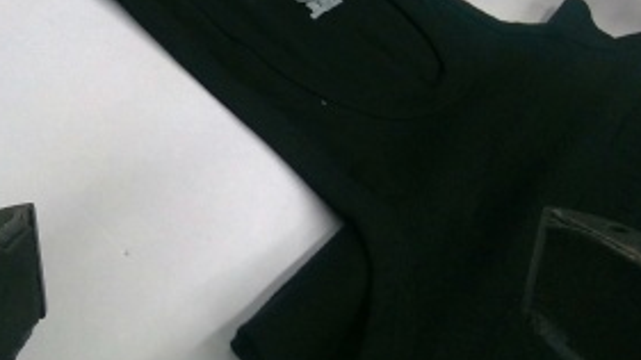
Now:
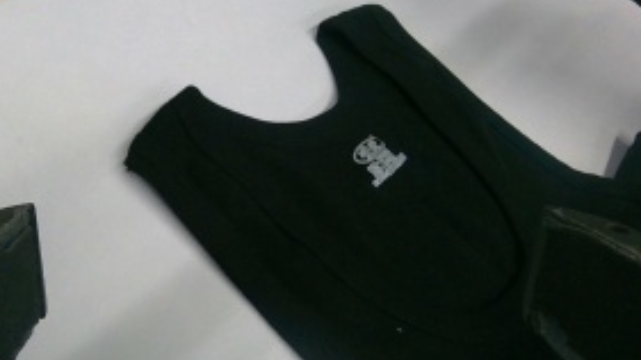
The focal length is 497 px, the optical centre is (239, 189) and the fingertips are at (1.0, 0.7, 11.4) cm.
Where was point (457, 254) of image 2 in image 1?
[383, 65]
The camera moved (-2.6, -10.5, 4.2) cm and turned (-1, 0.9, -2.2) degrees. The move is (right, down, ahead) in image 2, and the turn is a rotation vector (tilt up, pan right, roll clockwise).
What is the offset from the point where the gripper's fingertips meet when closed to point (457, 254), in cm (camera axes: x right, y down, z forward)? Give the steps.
In image 1: (383, 65)
Lens distortion: small
Without the rotation = (383, 65) rotated by (1, -0.9, 2.2) degrees = (380, 62)
Shift in y = 62 - 254 = -192 px
Pixels from centre = 62 - 189 = -127 px
Depth = (focal length * move down - pixels from centre * move ahead) / shift = (497 * (-10.5) - (-127) * 4.2) / (-192) = (-5218.5 - (-533.4)) / (-192) = -4685.1 / (-192) = 24.4 cm
Right of the camera = (x - centre x) * depth / focal length = (457 - 239) * 24.4 / 497 = 10.7 cm
Down from the camera = (y - centre y) * depth / focal length = (254 - 189) * 24.4 / 497 = 3.2 cm
Offset = (right, down, depth) - fingertips = (10.7, 3.2, 24.4) - (1.0, 0.7, 11.4) = (9.7, 2.5, 13.0) cm
Between the fingers? no
